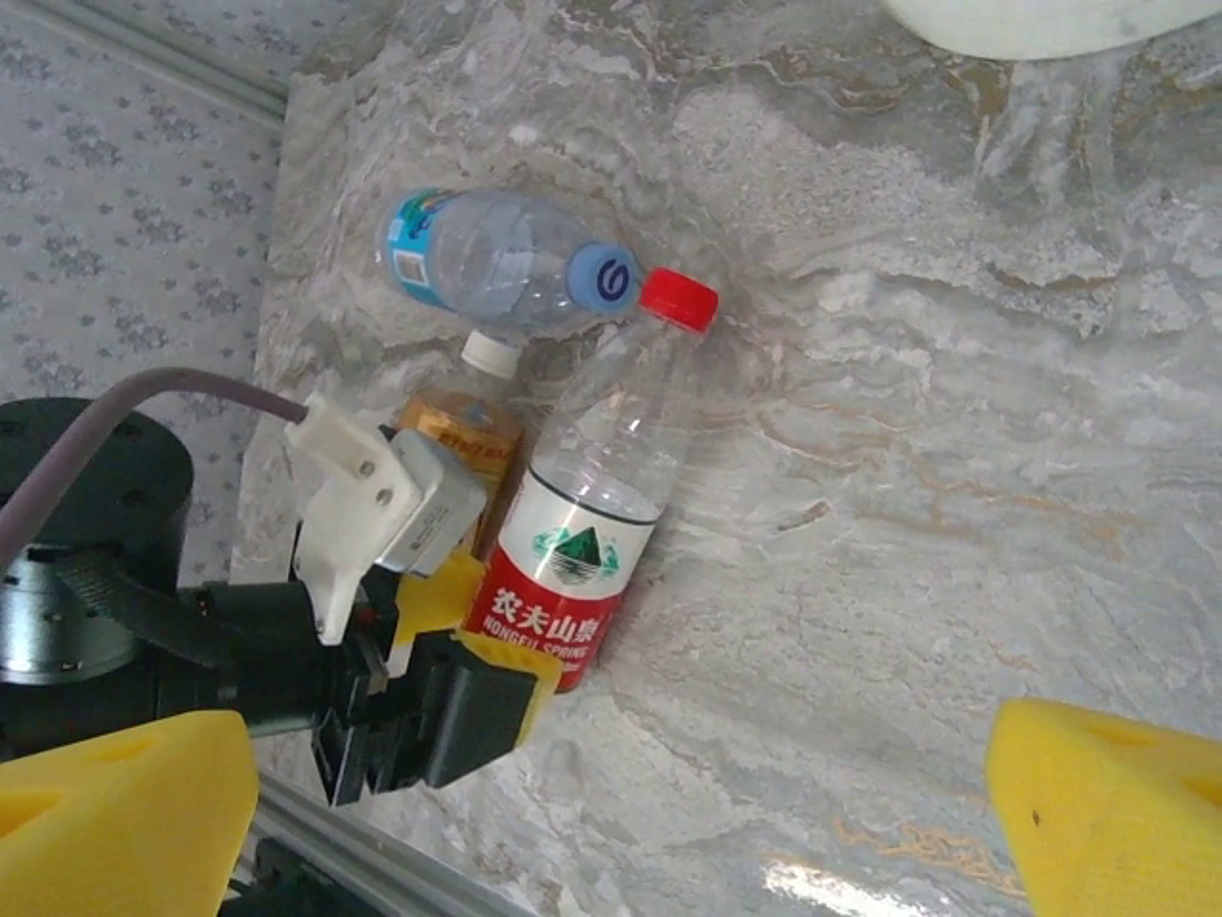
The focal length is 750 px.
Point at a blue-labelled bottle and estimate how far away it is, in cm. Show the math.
Position in the image: (497, 258)
Opposite edges: (479, 331), (547, 201)
Size in the image = sqrt((547 - 479)**2 + (331 - 201)**2) = 147 px
Actual size ~ 8.1 cm
Distance from the camera = focal length * actual size / size in the image = 750 * 8.1 / 147 = 41.3 cm
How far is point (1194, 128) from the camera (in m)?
0.223
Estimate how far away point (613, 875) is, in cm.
34.0
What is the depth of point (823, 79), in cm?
32.0
